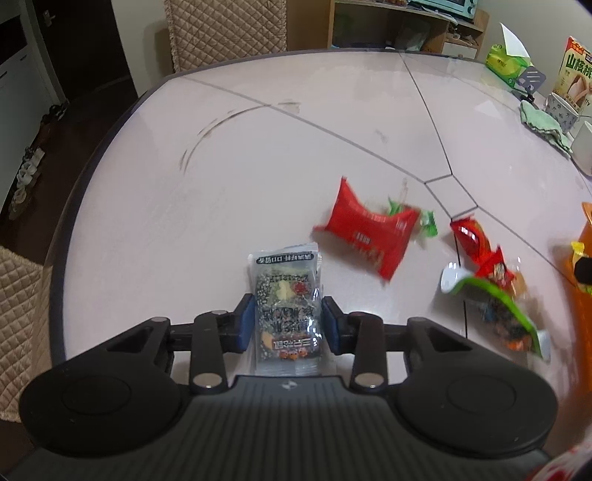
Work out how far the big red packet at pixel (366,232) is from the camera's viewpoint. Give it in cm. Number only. 17.3
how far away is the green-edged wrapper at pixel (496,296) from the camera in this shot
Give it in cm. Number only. 13.7
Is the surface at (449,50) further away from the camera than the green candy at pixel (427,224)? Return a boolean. True
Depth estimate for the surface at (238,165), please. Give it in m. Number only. 0.247
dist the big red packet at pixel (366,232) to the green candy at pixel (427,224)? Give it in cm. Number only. 5.9
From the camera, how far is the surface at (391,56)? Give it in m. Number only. 0.439
